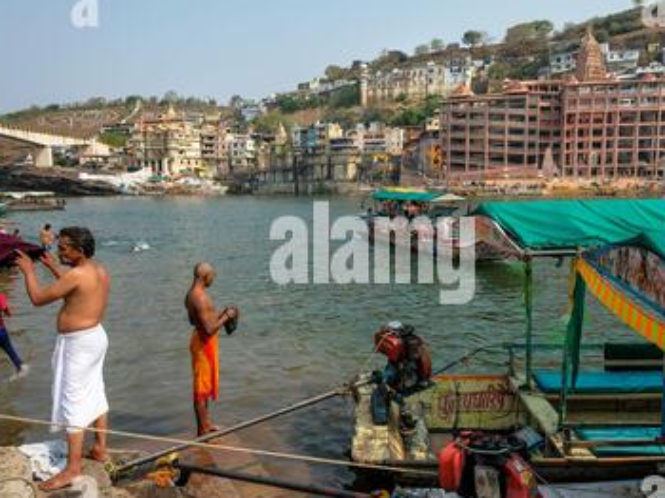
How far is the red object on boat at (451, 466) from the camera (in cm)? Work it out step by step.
Edges: (453, 440), (453, 491)
Physical span ≈ 40.0 cm
Span in pixels = 491 - 440 = 51 px
Focal length ≈ 630 px
Depth = focal length · physical span / span in pixels = 630 · 40.0 / 51 = 494.1 cm
